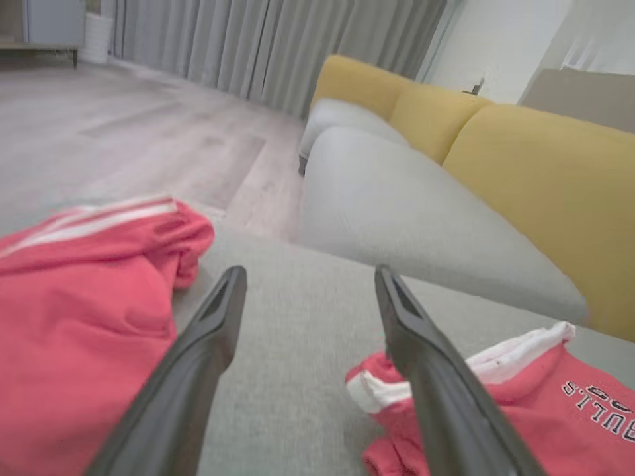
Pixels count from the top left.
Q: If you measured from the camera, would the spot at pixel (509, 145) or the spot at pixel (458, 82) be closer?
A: The spot at pixel (509, 145).
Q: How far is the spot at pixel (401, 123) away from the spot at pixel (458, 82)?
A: 0.55 m.
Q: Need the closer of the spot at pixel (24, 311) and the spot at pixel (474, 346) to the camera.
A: The spot at pixel (24, 311).
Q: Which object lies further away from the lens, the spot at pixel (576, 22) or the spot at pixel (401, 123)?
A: The spot at pixel (401, 123).
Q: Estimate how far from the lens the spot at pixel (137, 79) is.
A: 2.66 m.
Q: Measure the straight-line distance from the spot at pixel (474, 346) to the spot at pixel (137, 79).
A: 3.21 m.
